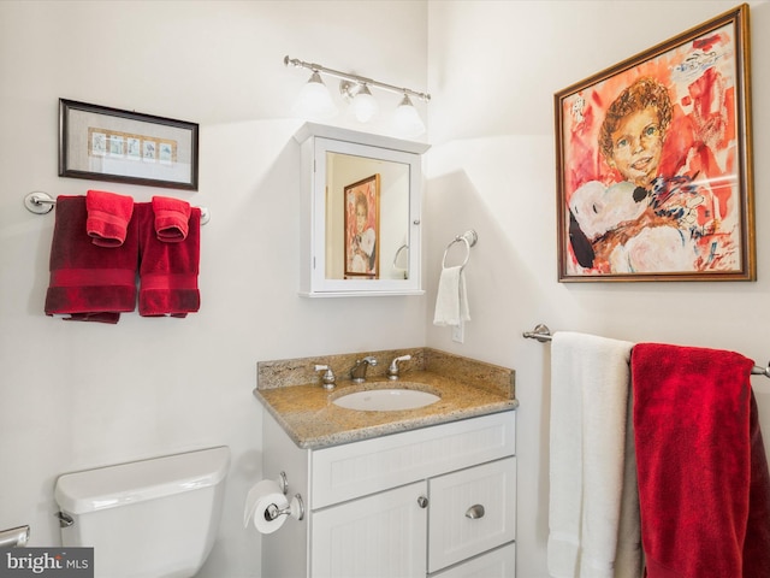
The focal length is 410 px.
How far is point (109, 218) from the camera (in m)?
1.195
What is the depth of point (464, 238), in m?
1.692
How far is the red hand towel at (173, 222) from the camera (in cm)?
128.7
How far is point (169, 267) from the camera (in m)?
1.307
